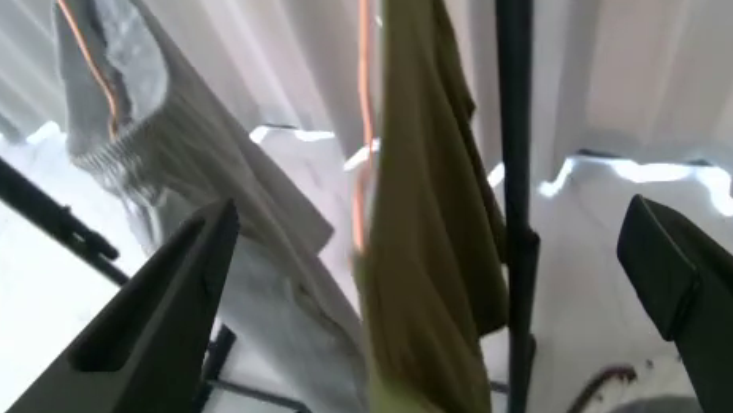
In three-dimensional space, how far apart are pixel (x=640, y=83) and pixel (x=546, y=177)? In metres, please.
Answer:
~0.327 metres
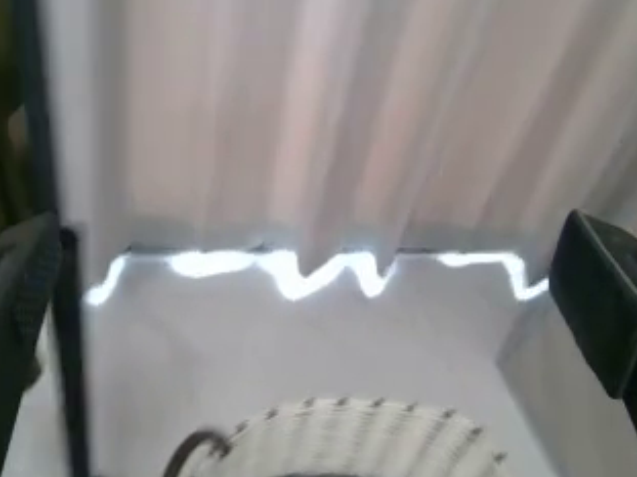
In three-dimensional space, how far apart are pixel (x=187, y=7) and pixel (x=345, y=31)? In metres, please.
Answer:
~0.266 metres
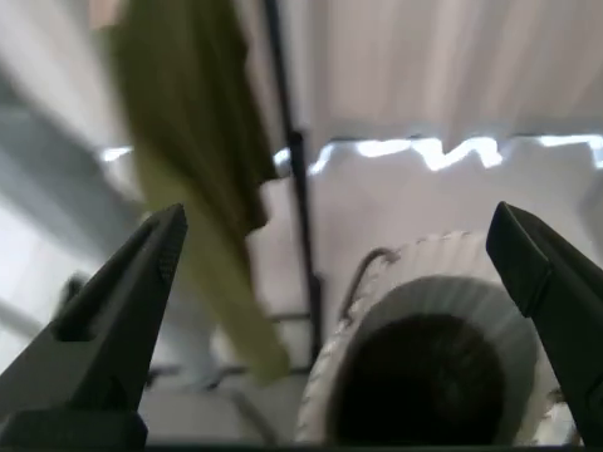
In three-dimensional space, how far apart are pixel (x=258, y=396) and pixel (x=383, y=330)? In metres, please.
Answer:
~0.366 metres
